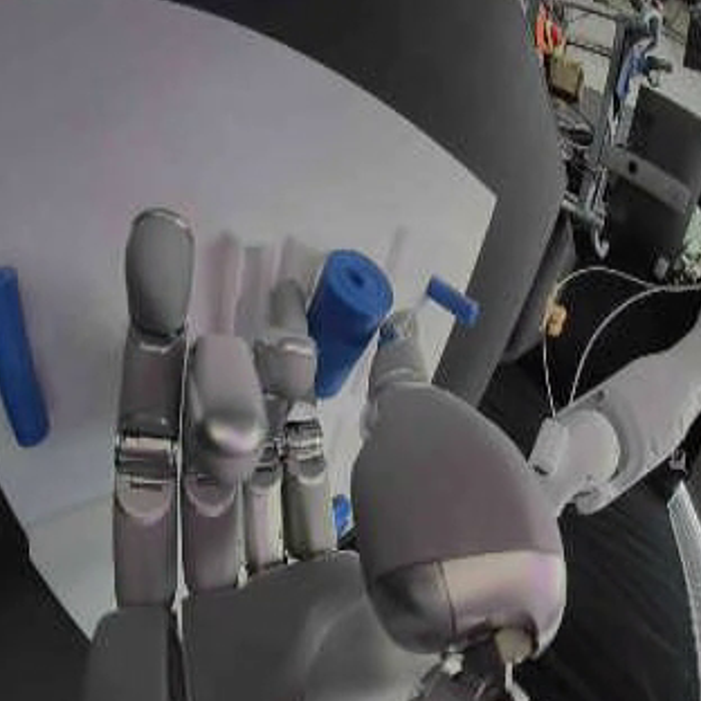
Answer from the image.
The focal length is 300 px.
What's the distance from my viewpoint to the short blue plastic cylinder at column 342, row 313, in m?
0.131 m from the camera.
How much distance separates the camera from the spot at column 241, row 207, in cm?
Approximately 11.5 cm.
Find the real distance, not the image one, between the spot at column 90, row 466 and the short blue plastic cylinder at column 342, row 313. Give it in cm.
13.0 cm or so.
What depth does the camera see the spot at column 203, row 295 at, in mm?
The camera is 118 mm from the spot at column 203, row 295.
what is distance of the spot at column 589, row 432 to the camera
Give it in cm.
Roughly 27.6 cm.
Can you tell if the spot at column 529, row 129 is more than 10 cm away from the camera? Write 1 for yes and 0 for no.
1
